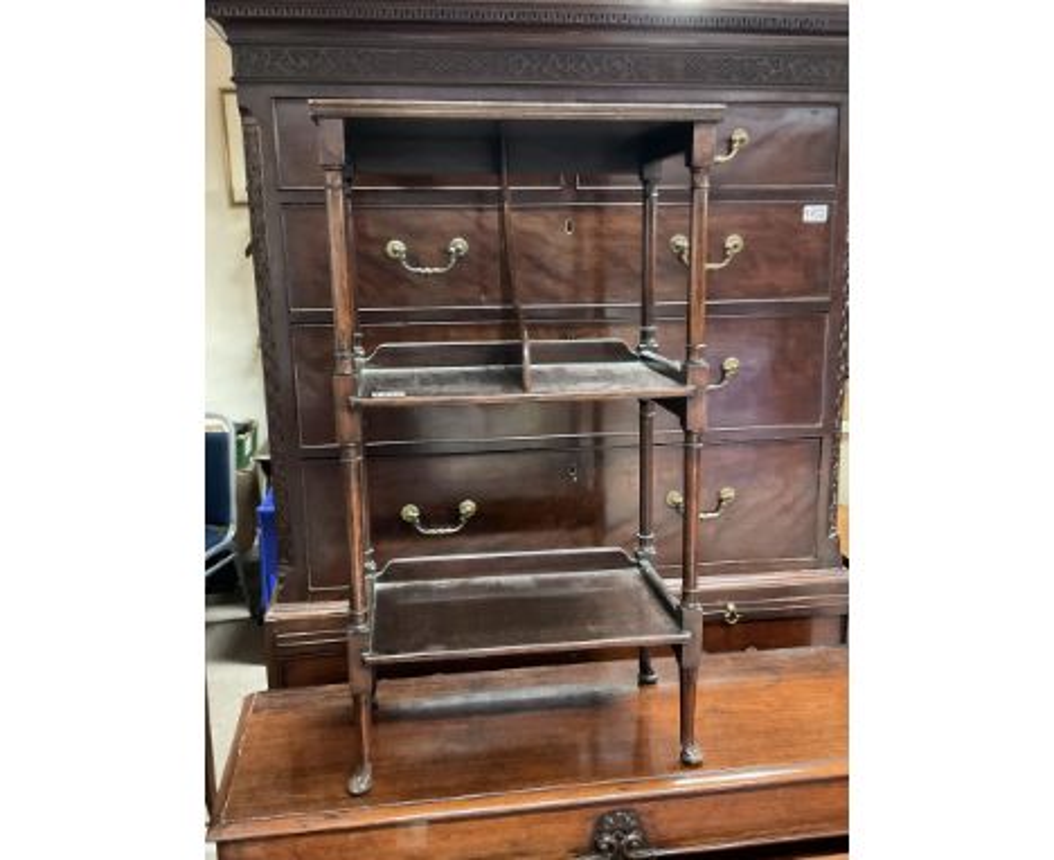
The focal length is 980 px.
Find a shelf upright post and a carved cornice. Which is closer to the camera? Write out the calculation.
Shelf upright post: at (350, 435), depth: about 128.1 cm
Carved cornice: at (546, 66), depth: about 149.8 cm
Comparison: 128.1 < 149.8
Closer: shelf upright post
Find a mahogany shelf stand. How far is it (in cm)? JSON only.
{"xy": [514, 377], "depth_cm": 139.4}
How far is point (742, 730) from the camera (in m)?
1.48
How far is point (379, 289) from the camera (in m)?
1.54
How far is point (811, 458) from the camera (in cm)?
169.2
